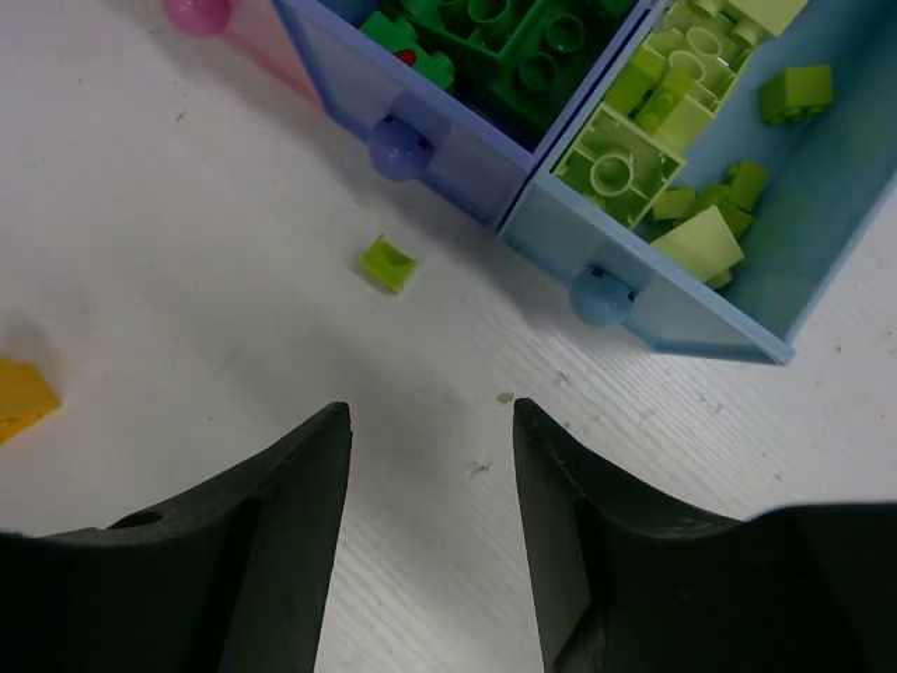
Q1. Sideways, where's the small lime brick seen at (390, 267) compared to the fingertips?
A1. For the small lime brick seen at (390, 267): 15 millimeters to the left.

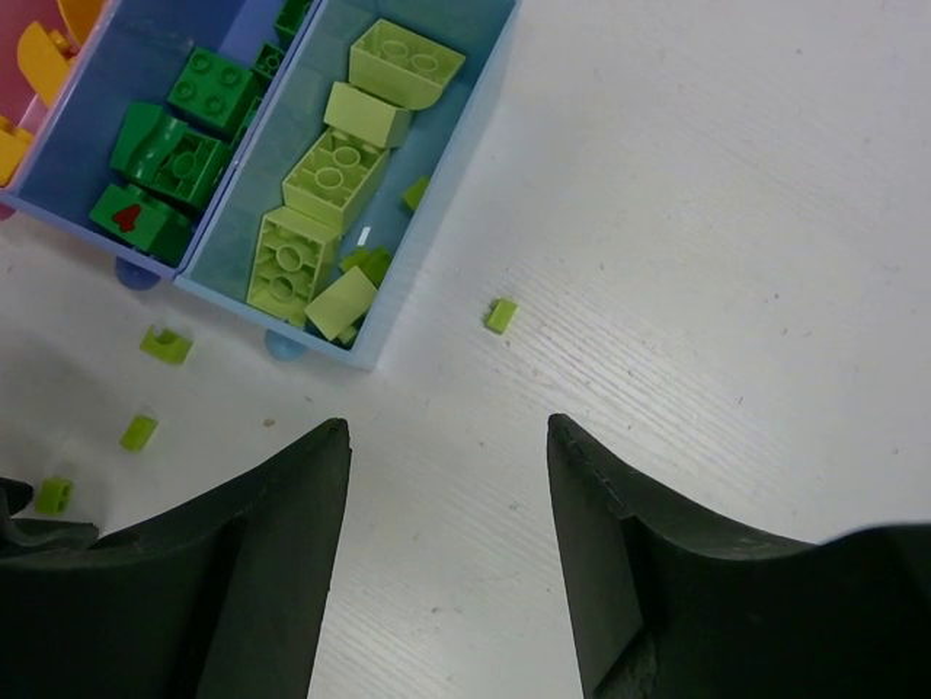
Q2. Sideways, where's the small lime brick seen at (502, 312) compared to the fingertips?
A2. For the small lime brick seen at (502, 312): 23 millimeters to the right.

